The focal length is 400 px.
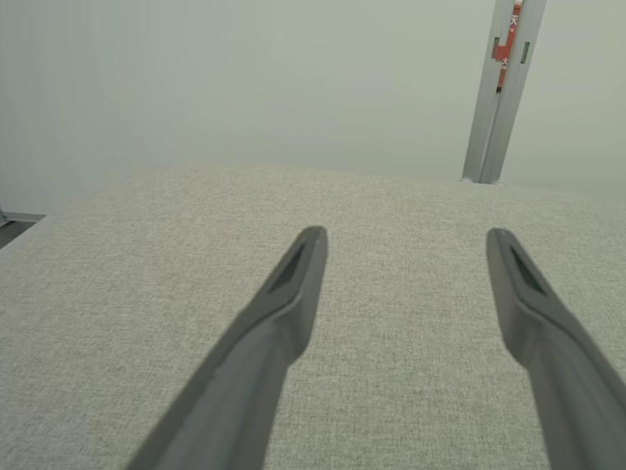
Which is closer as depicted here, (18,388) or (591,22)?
(18,388)

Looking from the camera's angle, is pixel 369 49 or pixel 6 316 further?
pixel 369 49

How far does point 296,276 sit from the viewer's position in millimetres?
87

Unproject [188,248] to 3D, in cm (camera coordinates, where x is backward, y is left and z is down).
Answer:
(-34.3, 9.5, 1.1)

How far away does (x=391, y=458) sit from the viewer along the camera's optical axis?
19.2 cm

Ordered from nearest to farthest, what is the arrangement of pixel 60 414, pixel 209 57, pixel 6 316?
pixel 60 414, pixel 6 316, pixel 209 57

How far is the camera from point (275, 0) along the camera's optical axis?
65.8cm

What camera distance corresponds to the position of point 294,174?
47.0cm

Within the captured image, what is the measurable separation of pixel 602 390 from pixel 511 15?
2.339 feet

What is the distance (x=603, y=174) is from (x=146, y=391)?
82.6cm

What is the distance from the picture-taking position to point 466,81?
0.66 m

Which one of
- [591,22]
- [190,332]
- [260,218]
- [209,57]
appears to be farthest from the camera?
[209,57]

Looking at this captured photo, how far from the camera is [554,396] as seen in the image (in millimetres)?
61

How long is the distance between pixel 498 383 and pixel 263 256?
0.19 meters

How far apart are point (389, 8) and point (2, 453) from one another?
2.238ft

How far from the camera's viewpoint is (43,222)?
420 millimetres

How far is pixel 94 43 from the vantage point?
2.483 feet

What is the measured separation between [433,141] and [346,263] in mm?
503

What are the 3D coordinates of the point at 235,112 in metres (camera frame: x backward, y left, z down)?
(-0.775, 0.139, -0.228)

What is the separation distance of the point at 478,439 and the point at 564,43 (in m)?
0.68

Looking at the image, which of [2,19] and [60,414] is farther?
[2,19]

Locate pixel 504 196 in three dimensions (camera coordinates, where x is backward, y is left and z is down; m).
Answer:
(-0.412, -0.211, -0.043)

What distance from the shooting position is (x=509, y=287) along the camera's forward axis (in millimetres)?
79
